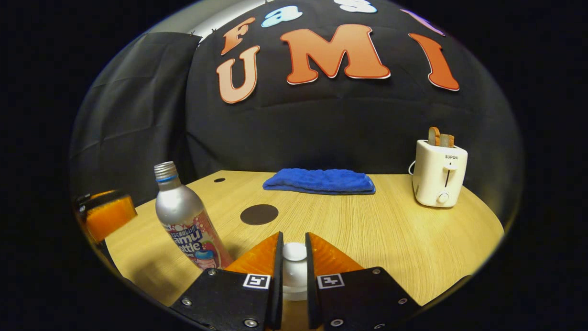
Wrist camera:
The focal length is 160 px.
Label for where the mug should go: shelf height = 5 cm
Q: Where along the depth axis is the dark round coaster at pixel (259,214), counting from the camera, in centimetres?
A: 34.7
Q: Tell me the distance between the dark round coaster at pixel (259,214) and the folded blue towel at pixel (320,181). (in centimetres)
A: 22.2
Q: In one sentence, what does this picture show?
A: A robot gripper reaches over a light wooden table holding several household items, with a dark curtain decorated with letters behind it.
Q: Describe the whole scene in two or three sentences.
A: A fisheye view looks past a black and orange gripper at a light wood table. A silver bottle stands on the left, a folded blue cloth lies towards the back, and a white toaster with bread in it is on the right. Large colourful letters are fixed to a black curtain behind the table.
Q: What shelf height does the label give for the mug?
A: 5 cm
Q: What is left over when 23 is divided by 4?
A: A remainder of 3
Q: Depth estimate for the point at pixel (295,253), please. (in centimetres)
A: 11.1
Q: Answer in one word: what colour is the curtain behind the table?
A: Black
